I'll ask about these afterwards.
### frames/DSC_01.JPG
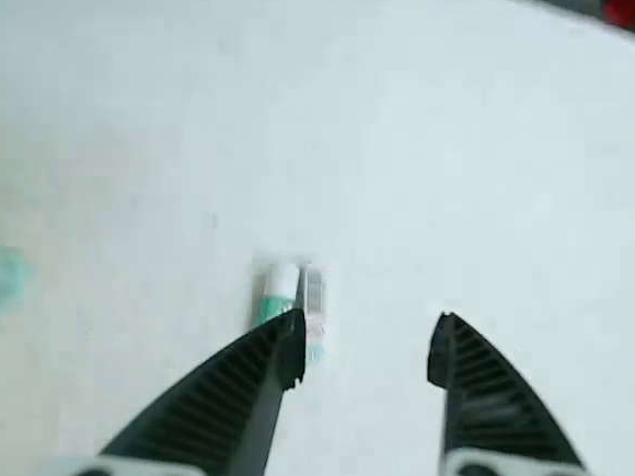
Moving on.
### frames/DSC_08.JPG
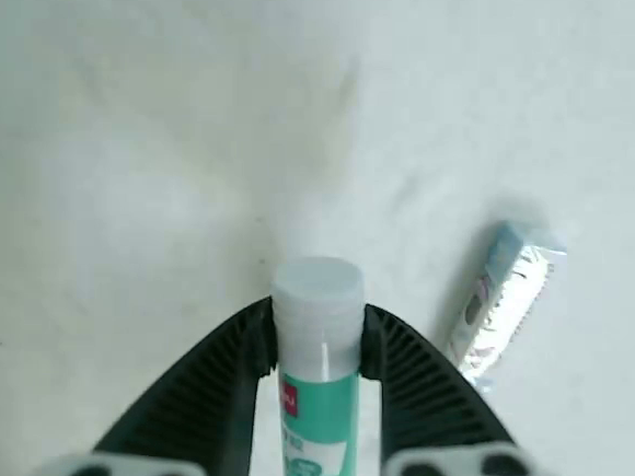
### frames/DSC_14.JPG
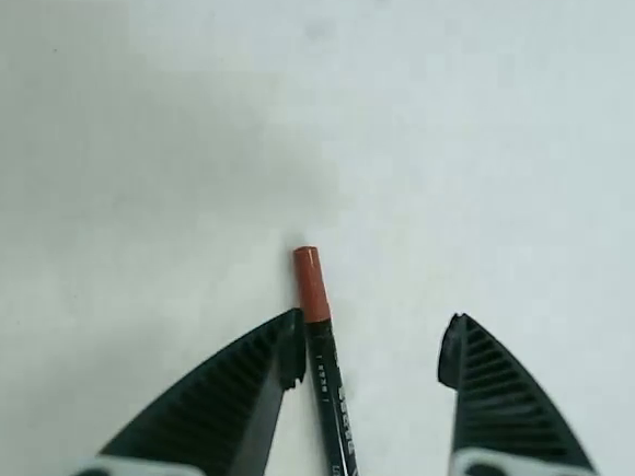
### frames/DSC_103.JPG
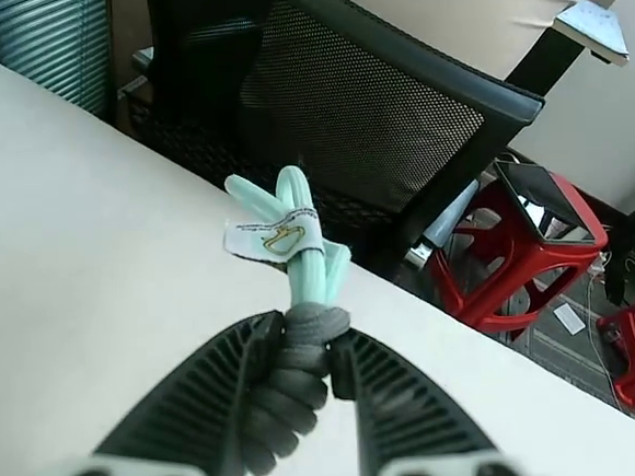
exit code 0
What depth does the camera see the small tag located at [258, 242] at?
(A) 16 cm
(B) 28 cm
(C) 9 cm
(A)
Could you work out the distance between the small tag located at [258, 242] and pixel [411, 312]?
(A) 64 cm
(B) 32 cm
(B)
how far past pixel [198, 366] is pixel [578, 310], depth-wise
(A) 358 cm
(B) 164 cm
(B)
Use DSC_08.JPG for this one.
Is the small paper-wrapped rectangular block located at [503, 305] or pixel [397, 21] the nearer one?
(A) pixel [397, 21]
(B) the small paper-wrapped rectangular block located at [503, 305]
(A)
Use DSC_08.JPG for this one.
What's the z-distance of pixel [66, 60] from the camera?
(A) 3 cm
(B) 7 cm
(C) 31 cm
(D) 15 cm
(D)
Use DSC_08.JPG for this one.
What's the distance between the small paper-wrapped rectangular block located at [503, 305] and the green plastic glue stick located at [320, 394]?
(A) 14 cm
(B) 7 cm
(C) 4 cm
(B)
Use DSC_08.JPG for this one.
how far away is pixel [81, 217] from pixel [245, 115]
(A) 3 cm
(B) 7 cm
(B)
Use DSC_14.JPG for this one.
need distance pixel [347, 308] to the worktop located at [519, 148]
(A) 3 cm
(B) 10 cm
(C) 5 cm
(B)
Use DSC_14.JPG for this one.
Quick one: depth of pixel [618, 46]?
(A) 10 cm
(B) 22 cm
(B)
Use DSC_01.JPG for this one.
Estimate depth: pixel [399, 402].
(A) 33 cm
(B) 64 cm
(A)
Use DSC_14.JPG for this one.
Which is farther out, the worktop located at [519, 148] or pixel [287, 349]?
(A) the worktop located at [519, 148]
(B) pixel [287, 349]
(A)
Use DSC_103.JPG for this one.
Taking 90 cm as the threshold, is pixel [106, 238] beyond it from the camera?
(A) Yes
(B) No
(B)
